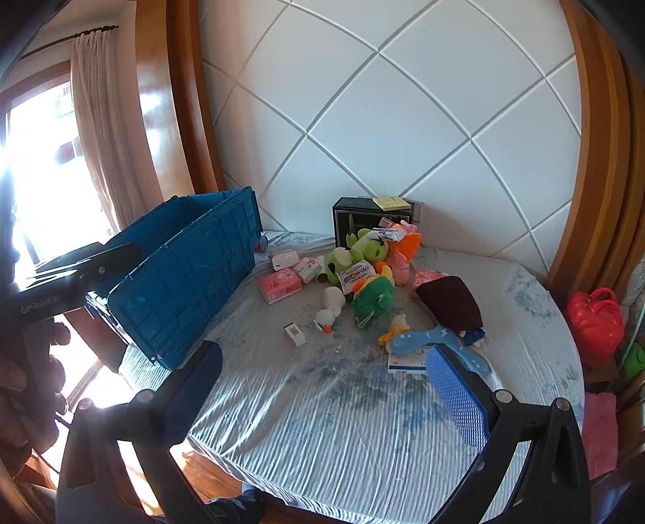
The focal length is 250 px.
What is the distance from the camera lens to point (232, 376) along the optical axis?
0.56 meters

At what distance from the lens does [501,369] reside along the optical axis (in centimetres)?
46.3

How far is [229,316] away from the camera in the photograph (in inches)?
28.88

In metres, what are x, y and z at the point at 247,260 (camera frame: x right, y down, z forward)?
(-0.248, -0.040, 0.792)

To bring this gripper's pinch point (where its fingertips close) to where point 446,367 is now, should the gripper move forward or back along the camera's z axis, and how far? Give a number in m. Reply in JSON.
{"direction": "back", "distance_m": 0.036}

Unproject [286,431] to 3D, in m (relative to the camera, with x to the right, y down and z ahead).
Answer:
(-0.074, 0.330, 0.435)

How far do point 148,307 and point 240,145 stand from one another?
852mm

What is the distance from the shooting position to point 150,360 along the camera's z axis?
45.5cm

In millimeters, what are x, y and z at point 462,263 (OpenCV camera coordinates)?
(522, -34, 819)

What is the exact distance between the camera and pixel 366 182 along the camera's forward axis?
2.936 ft

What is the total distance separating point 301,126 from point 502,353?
1.02 meters

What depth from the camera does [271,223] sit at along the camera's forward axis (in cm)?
118.8

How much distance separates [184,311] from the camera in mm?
544

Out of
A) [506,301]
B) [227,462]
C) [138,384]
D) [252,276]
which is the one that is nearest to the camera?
[227,462]

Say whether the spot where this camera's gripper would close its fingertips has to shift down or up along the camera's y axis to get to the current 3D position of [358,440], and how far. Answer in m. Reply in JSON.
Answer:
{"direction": "down", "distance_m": 0.297}

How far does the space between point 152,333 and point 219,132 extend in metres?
0.96

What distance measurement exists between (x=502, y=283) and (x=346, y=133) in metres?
0.77

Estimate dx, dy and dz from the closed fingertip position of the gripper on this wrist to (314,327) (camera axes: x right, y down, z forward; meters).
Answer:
(-0.024, 0.112, 0.540)

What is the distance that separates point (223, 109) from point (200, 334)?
3.159 ft

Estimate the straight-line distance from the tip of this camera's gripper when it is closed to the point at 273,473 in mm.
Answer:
432

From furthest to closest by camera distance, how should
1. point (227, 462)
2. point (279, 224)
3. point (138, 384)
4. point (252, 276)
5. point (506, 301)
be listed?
point (279, 224), point (252, 276), point (506, 301), point (138, 384), point (227, 462)

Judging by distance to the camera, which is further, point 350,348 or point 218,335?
point 218,335

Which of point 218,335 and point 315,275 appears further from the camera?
point 315,275

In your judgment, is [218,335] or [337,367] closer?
[337,367]

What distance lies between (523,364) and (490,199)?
58.6 cm

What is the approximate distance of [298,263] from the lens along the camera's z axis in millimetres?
832

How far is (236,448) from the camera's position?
39.9 cm
